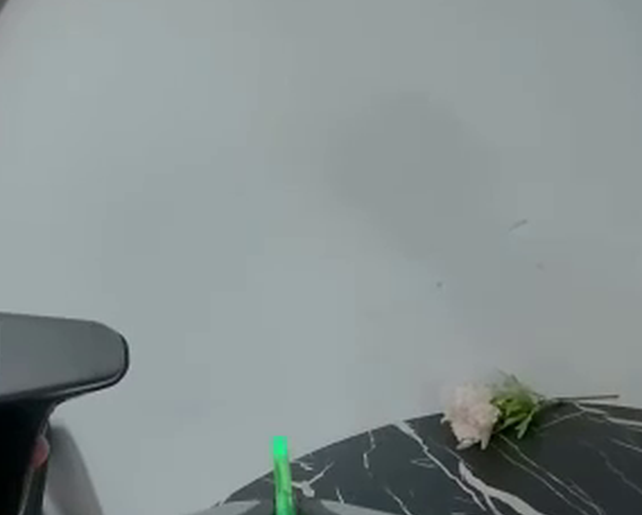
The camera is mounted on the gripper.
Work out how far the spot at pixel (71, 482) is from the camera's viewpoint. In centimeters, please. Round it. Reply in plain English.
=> From where the picture was taken, the spot at pixel (71, 482) is about 104 centimeters away.
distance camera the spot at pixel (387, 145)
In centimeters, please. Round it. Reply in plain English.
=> From where the picture was taken, the spot at pixel (387, 145) is about 63 centimeters away.
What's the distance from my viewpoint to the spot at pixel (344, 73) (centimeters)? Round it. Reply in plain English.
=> The camera is separated from the spot at pixel (344, 73) by 65 centimeters.
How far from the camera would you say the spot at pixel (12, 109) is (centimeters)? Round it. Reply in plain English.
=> The estimated depth of the spot at pixel (12, 109) from the camera is 104 centimeters.
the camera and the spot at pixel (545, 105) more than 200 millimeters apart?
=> yes
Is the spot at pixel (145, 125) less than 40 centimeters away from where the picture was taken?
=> no
